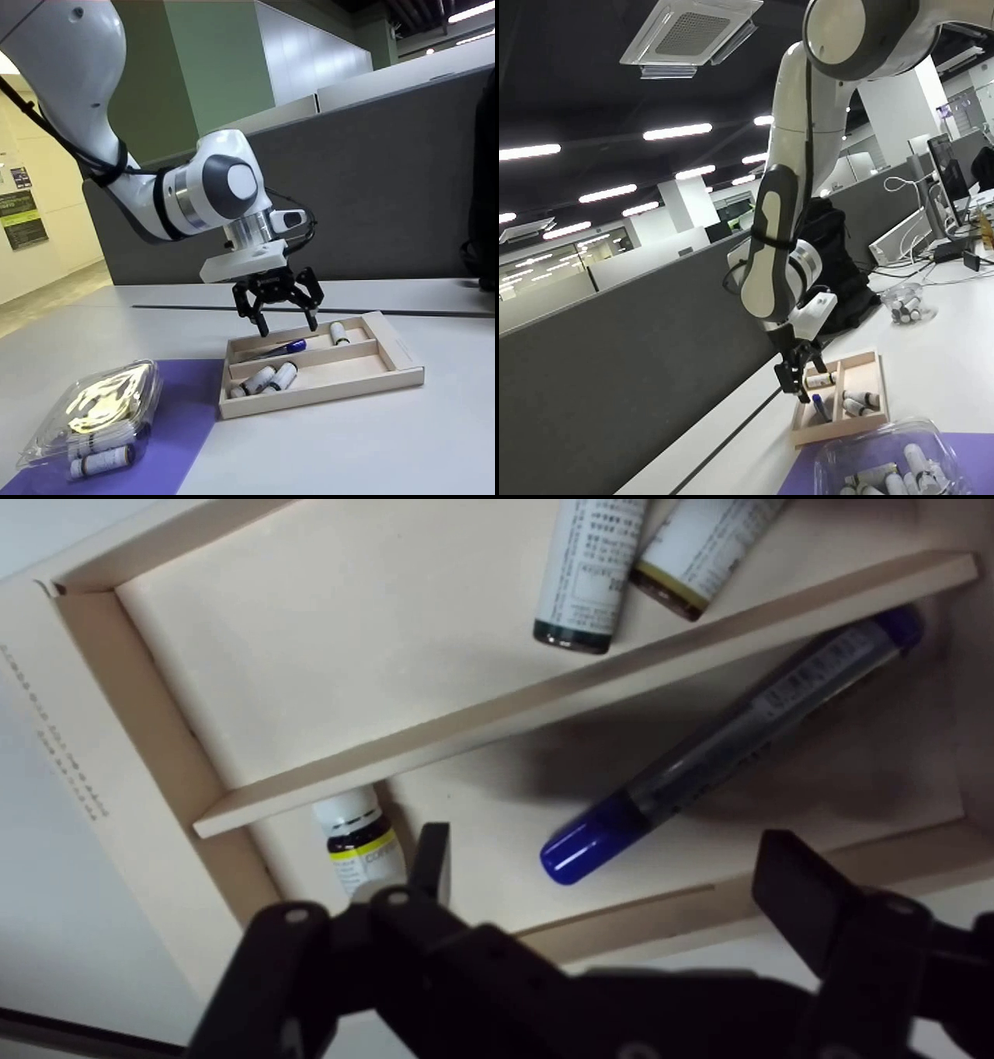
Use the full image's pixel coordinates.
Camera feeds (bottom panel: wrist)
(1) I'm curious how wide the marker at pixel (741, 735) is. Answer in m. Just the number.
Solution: 0.016
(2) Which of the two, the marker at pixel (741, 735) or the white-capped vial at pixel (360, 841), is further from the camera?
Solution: white-capped vial
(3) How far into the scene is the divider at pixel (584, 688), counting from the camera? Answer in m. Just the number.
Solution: 0.165
